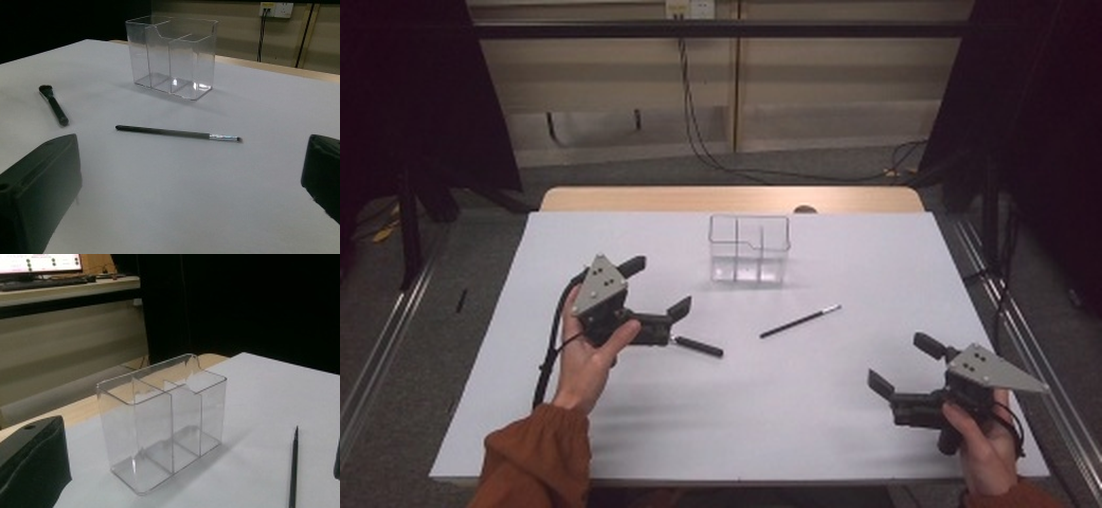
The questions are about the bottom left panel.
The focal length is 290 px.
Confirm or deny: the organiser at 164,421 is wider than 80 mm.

Yes.

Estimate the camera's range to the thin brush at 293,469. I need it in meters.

It's roughly 0.30 m from the lens.

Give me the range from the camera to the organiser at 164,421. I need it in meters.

About 0.26 m.

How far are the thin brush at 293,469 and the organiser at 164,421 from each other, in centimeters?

Just about 15 cm.

